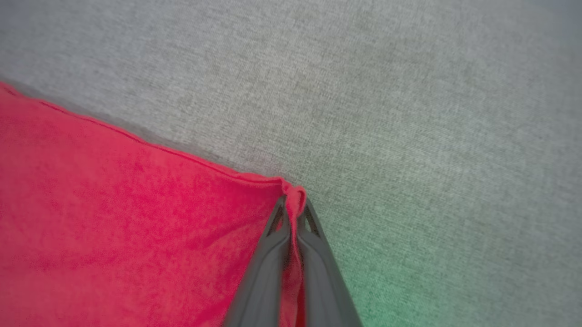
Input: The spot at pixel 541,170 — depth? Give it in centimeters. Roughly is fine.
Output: I'd say 11 cm.
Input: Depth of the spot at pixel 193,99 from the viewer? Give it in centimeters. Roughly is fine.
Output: Maybe 11 cm.
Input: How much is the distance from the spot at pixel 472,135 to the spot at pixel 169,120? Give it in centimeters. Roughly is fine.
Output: Roughly 15 cm in a straight line.
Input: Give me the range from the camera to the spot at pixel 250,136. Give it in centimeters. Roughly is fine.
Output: It's about 11 cm away.
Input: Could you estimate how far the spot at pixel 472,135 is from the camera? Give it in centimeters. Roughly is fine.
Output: Close to 11 cm.
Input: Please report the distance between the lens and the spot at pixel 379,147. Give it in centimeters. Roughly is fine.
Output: 11 cm.
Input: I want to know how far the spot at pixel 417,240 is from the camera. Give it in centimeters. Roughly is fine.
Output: Approximately 10 cm.
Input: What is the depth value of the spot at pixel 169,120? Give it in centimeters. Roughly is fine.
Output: Roughly 11 cm.
